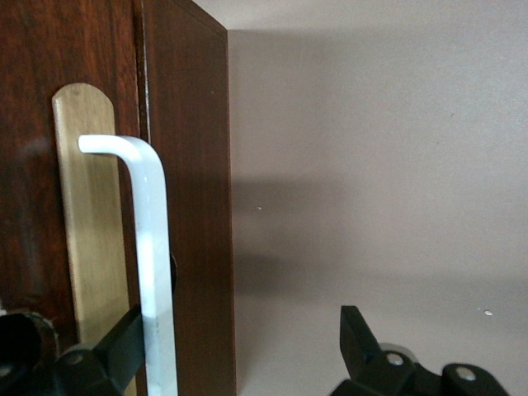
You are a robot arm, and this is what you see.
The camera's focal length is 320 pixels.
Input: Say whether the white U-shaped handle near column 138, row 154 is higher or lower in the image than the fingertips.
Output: Higher.
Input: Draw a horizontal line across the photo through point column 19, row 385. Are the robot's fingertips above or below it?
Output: Above.
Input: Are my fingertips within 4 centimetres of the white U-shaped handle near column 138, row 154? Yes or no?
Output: No.
